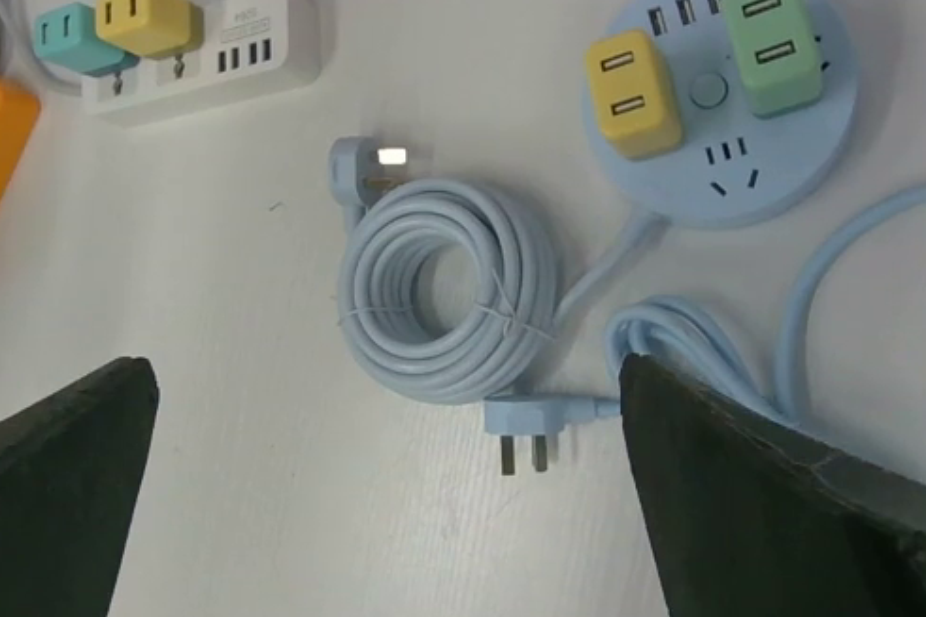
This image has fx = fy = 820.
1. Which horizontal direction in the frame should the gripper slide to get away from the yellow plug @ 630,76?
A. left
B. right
A
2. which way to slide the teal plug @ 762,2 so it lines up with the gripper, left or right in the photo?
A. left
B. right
A
